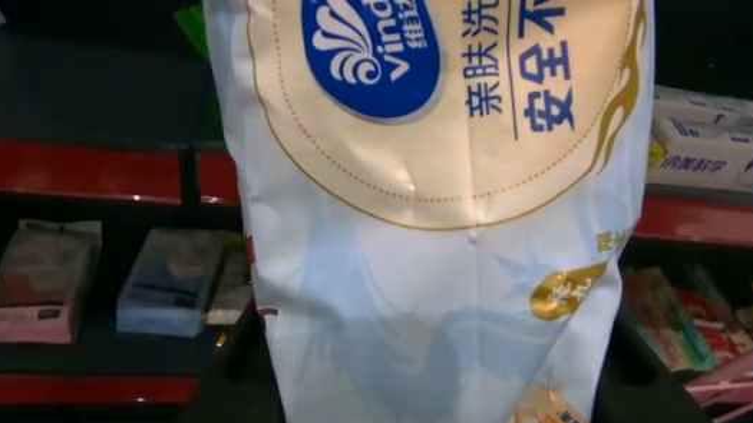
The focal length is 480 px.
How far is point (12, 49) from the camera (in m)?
0.41
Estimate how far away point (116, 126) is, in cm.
36.9
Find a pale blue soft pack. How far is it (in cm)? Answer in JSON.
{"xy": [162, 301], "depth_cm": 68.1}
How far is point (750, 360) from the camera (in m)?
0.50
